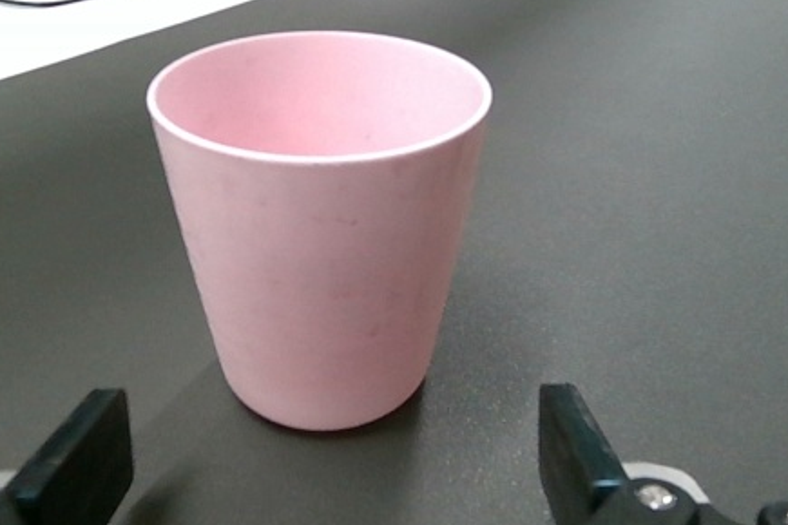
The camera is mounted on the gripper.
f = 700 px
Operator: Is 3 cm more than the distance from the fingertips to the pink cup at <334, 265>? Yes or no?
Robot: no
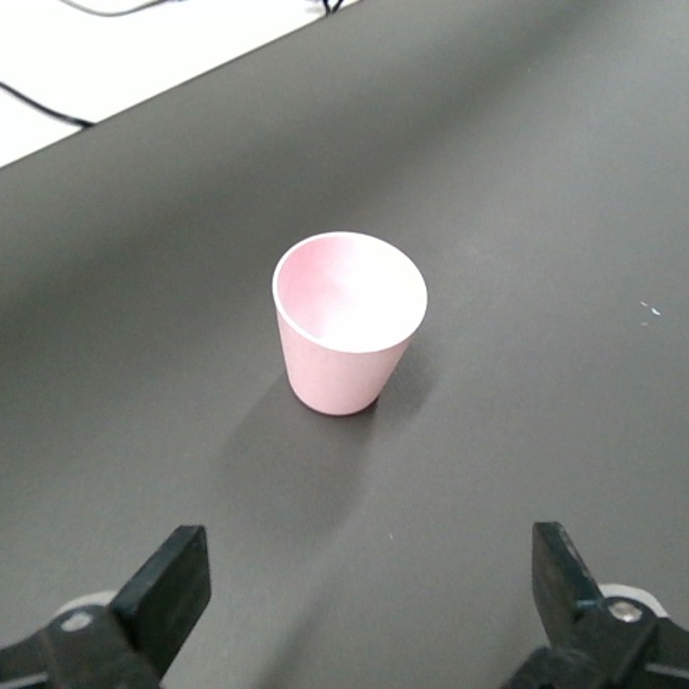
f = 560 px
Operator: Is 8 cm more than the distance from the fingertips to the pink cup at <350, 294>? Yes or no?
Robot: no
